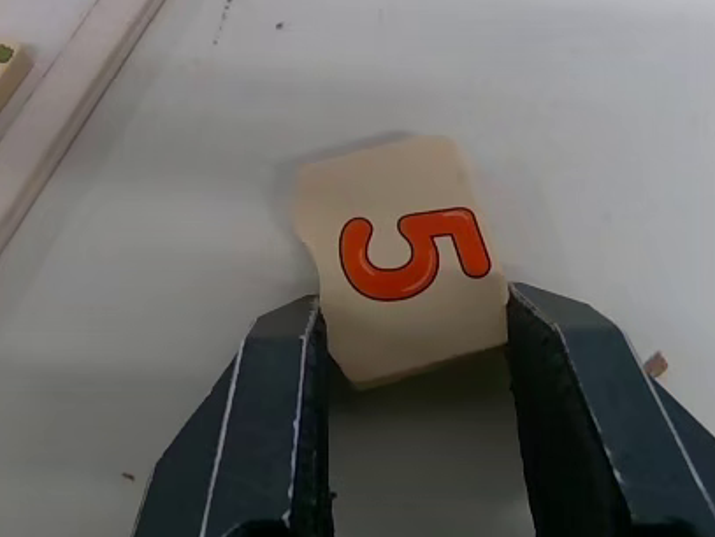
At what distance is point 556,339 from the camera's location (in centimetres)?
7.8

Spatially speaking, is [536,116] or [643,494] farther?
[536,116]

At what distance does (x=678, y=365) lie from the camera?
10.1 centimetres

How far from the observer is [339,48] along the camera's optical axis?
0.414 feet

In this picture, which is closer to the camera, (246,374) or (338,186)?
(246,374)

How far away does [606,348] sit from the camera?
0.07m

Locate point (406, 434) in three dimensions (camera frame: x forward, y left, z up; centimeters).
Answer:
(9.6, -0.7, -2.3)

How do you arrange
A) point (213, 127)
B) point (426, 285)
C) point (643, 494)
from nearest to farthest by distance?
point (643, 494) < point (426, 285) < point (213, 127)

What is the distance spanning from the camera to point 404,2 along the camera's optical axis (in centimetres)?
13.1

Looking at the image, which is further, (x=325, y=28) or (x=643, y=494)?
(x=325, y=28)

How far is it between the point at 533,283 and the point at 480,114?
32mm

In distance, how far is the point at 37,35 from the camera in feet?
0.41

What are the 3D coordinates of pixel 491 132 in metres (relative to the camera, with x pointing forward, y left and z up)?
(0.118, -0.023, 0.023)

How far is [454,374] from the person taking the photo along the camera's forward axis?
100 mm

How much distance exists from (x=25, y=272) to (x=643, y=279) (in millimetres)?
96

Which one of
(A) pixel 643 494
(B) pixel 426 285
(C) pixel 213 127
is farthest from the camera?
(C) pixel 213 127

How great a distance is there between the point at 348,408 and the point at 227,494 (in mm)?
38

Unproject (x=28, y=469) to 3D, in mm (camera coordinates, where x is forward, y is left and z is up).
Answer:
(94, 46, -28)

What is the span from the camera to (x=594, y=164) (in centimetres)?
11.5

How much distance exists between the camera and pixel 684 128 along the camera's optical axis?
118 millimetres

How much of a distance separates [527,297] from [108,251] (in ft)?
0.21

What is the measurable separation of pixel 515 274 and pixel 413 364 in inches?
0.96

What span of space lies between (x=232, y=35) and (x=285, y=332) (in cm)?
6.7
